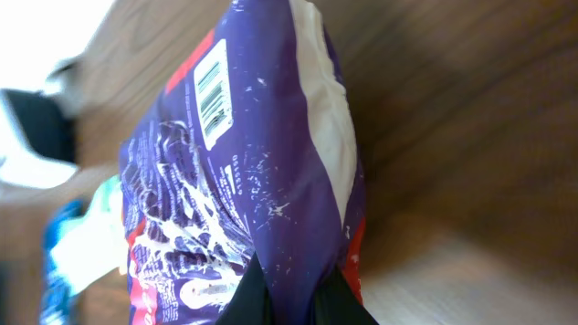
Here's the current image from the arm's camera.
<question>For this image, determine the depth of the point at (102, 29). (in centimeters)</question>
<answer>roughly 36.4 centimeters</answer>
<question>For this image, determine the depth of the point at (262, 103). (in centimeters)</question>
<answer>roughly 8.2 centimeters</answer>
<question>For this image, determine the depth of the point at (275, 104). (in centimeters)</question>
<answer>roughly 8.2 centimeters</answer>
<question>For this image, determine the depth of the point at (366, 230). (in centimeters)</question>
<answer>roughly 13.8 centimeters</answer>
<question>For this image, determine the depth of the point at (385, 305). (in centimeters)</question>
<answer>roughly 13.1 centimeters</answer>
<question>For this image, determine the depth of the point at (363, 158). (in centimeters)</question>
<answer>roughly 14.1 centimeters</answer>
